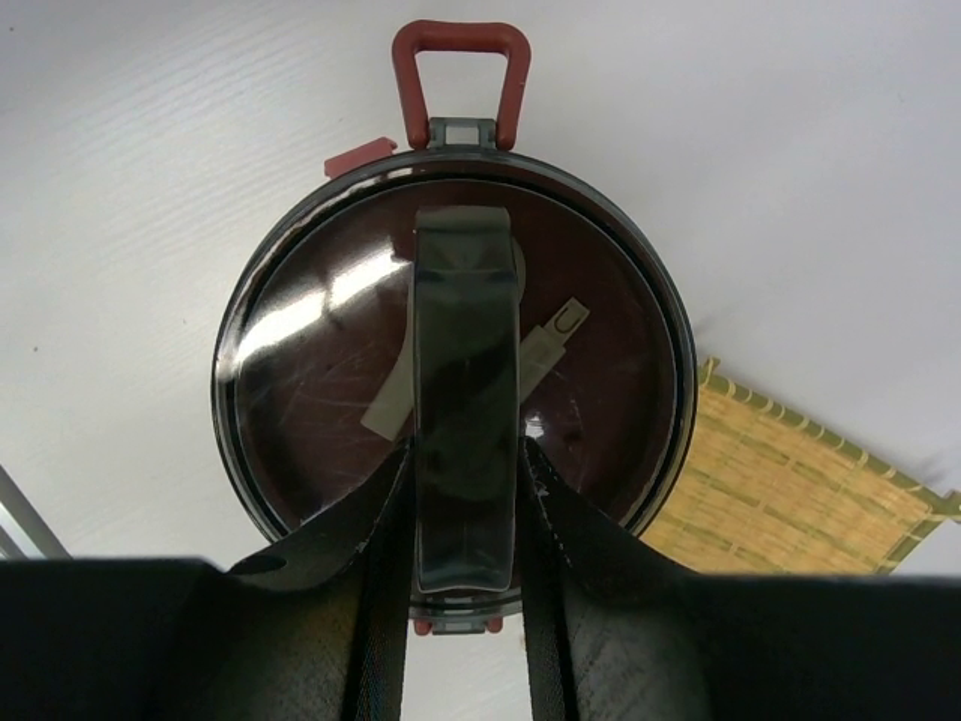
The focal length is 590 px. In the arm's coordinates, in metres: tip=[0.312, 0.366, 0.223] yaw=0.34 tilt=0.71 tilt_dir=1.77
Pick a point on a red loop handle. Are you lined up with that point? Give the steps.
Red loop handle: pixel (418, 36)
Going straight down, the gripper lands at: (465, 445)
Offset right in the image ≈ -0.010 m
Offset up in the image ≈ 0.106 m
Image right, in the arm's axes = (cos(yaw), sin(yaw)) = (cos(0.34), sin(0.34)) = (0.943, 0.333)
Image up, in the arm's axes = (-sin(yaw), cos(yaw)) = (-0.333, 0.943)
Move = offset right × image right + offset up × image up = -0.010 × (0.943, 0.333) + 0.106 × (-0.333, 0.943) = (-0.045, 0.097) m
New position = tip + move = (0.312, 0.366) + (-0.045, 0.097) = (0.267, 0.463) m
Distance to move = √((-0.045)² + 0.097²) = 0.107 m
Lined up (within 0.02 m)? 0.107 ≥ 0.02, so no
